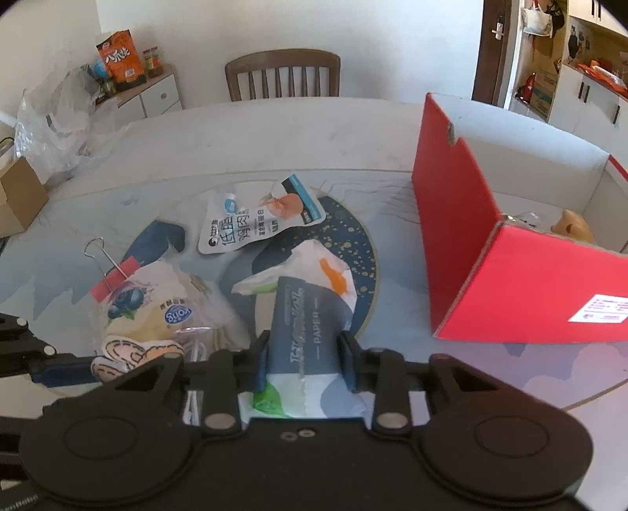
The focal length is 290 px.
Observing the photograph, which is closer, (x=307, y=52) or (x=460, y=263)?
(x=460, y=263)

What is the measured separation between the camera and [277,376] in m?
0.11

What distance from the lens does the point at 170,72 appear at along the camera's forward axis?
94.9 cm

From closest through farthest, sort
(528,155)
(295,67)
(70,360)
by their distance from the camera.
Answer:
(70,360) → (528,155) → (295,67)

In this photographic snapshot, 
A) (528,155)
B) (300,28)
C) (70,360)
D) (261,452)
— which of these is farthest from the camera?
(300,28)

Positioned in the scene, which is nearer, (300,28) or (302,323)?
(302,323)

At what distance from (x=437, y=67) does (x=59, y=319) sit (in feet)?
4.56

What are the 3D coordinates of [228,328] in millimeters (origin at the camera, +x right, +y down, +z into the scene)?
(-60, 45, 208)

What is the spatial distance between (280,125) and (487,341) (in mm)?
424

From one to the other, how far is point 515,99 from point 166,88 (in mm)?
2943

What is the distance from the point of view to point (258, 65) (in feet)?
3.11

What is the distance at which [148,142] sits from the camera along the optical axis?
449mm

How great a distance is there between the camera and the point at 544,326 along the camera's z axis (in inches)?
6.18

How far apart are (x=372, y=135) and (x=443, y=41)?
3.126 feet

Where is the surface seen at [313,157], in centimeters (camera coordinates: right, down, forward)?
(0.5, -14.3, 36.1)

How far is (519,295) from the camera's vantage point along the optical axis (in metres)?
0.14

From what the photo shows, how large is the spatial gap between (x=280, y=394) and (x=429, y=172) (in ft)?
0.75

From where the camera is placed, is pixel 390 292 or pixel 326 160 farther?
pixel 326 160

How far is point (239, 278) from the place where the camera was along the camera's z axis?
0.24 metres

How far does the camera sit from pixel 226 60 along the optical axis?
3.155 ft

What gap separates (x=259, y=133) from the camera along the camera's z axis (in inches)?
16.61

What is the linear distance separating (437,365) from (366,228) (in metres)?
0.20

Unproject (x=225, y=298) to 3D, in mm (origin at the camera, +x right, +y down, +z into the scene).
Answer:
(-66, 24, 225)
